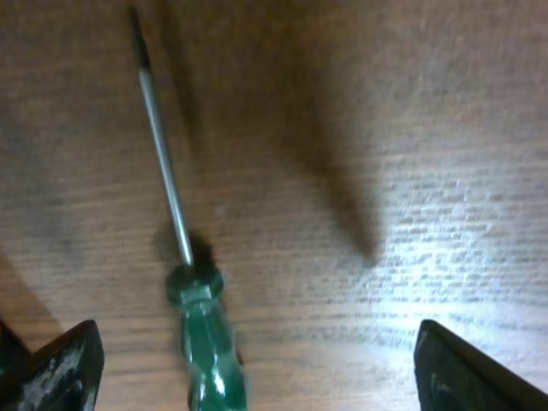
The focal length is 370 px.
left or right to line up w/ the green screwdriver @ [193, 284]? left
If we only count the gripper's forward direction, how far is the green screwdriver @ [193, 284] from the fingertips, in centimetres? 1.3 centimetres
